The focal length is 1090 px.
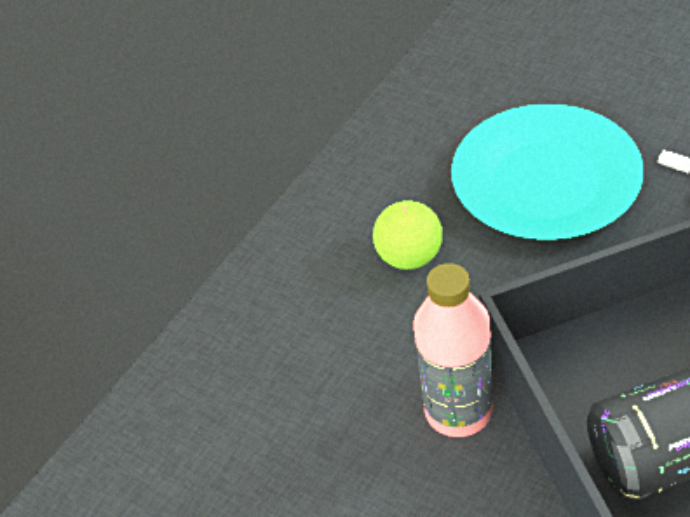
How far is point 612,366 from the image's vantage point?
899mm

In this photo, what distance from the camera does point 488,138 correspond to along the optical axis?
107.6cm

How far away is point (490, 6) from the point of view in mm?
1233

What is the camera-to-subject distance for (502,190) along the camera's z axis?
1042mm

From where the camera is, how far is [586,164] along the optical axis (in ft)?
3.446

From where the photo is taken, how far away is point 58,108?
7.873 feet

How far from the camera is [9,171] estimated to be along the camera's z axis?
2287 mm

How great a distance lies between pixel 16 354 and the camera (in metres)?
1.968
